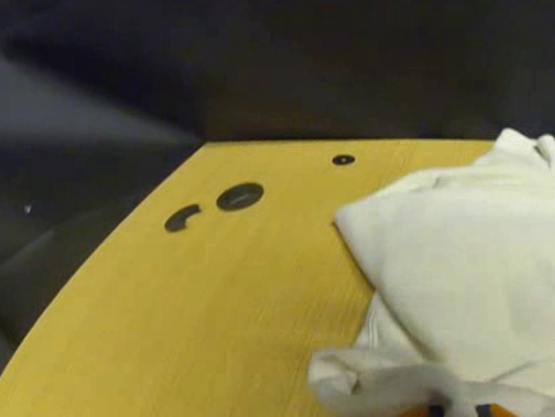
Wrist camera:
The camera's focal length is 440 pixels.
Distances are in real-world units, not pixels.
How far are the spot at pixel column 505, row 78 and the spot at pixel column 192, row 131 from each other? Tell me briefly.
Looks like 418 millimeters.
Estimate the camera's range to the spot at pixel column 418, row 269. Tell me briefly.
291 millimeters.
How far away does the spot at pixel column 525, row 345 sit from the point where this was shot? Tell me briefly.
Roughly 214 millimeters from the viewpoint.
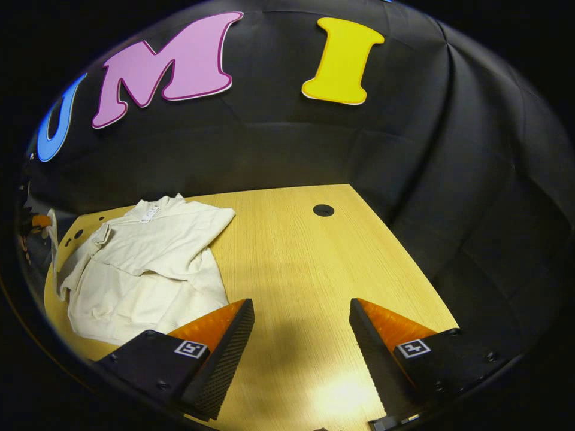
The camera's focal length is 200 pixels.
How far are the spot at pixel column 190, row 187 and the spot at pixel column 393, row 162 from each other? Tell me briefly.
Looks like 647 millimeters.
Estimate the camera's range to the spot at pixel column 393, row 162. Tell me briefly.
549 millimeters.
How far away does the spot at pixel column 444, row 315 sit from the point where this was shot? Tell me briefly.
Roughly 218 millimeters from the viewpoint.
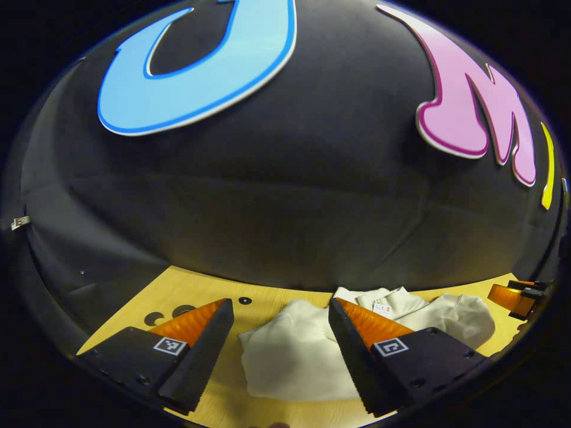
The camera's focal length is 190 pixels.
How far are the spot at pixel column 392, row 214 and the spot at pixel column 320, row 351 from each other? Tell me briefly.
Looks like 227 millimeters.
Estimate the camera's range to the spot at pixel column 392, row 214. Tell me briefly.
198 millimeters.
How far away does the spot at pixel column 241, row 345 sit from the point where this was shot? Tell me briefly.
Roughly 227 millimeters from the viewpoint.
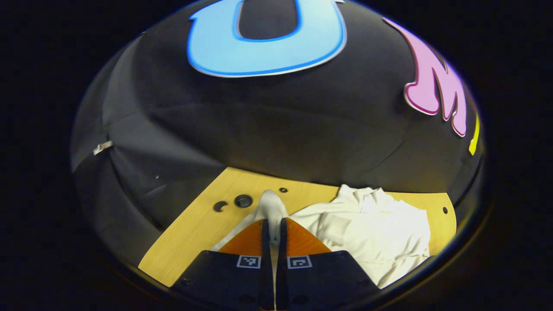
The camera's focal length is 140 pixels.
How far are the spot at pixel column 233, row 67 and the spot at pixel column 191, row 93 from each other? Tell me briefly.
Looks like 139 millimeters.
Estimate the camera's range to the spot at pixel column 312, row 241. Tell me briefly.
84 millimeters.
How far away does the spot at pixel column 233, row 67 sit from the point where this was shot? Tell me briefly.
Roughly 174 millimeters from the viewpoint.
